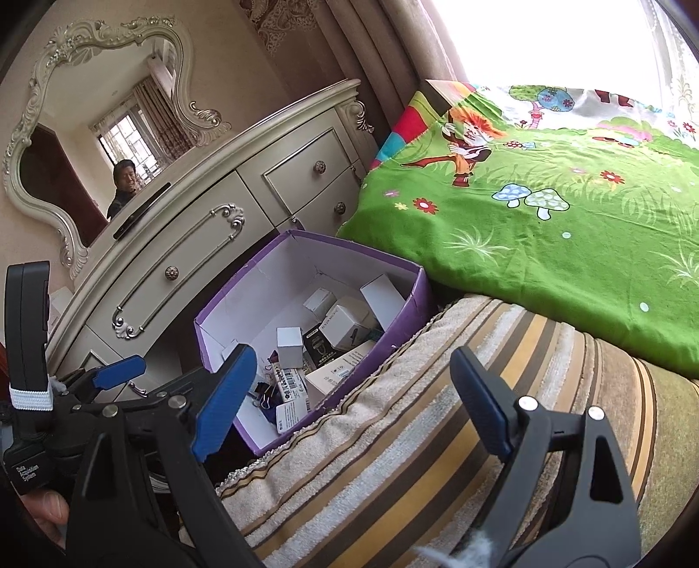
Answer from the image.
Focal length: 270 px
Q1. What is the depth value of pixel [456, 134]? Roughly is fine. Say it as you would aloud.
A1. Forty-three centimetres

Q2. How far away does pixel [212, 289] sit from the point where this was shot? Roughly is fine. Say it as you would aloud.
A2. Fifty centimetres

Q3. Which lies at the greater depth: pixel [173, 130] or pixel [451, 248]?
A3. Pixel [173, 130]

